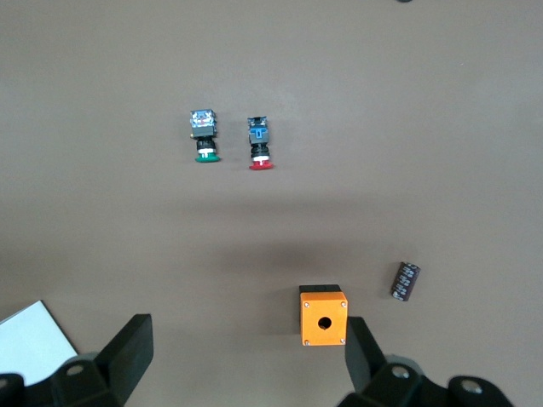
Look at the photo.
Say the depth of the red button at x=259, y=144.
a: 515 mm b: 1119 mm
Answer: a: 515 mm
Which object lies further away from the lens, pixel x=434, y=335 or the twin at x=205, y=136?
a: pixel x=434, y=335 b: the twin at x=205, y=136
Answer: a: pixel x=434, y=335
How far apart, point to point, are pixel x=47, y=203 and the red button at x=259, y=144?
a: 372 mm b: 254 mm
Answer: a: 372 mm
Give me the range from the camera to pixel x=303, y=372.
a: 385 mm b: 607 mm
Answer: b: 607 mm
Camera-to-pixel x=25, y=331 range?
a: 523 mm b: 1172 mm c: 783 mm
Answer: a: 523 mm
1000 mm — is pixel x=484, y=222 closer than that to the camera?
a: Yes b: No
Answer: a: Yes
